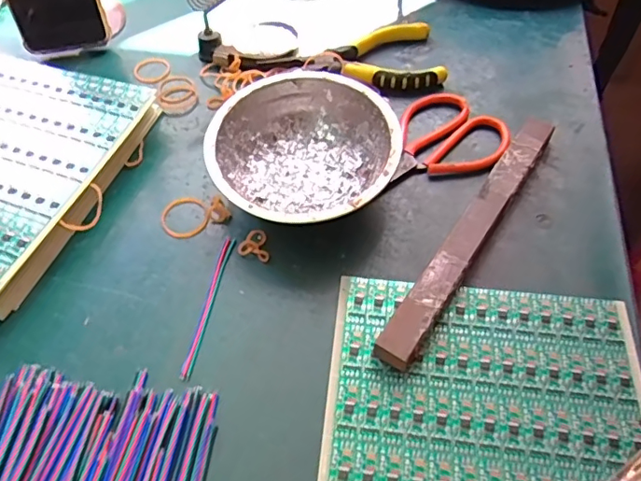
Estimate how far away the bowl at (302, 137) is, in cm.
37.3
